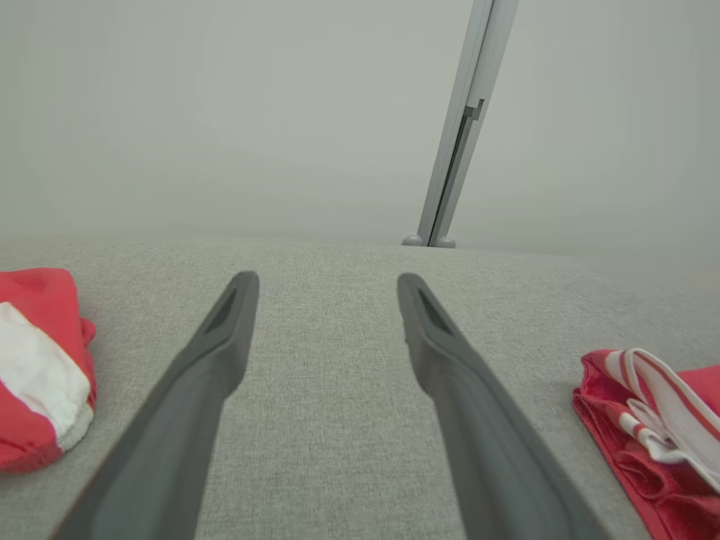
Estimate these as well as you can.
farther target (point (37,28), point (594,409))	Point (37,28).
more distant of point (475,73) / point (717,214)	Point (717,214).
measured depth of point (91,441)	18.2 cm.
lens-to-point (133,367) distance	22.4 cm.
